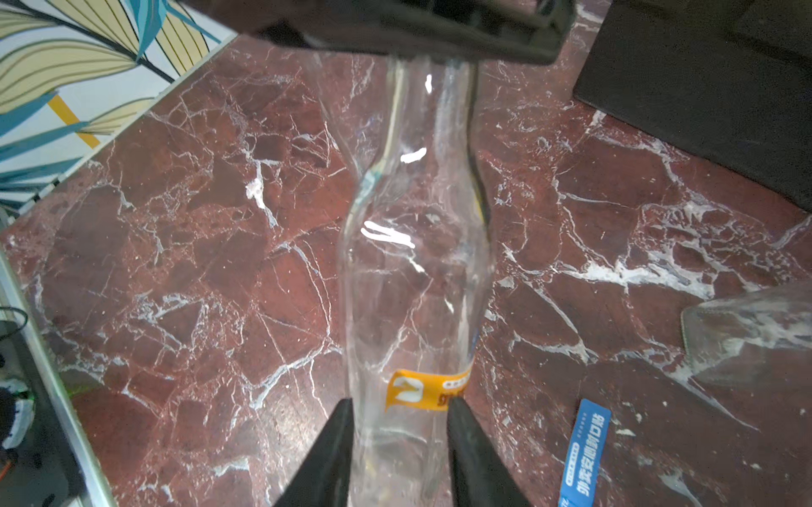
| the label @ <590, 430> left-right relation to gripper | right |
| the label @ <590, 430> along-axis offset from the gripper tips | 7.0 centimetres |
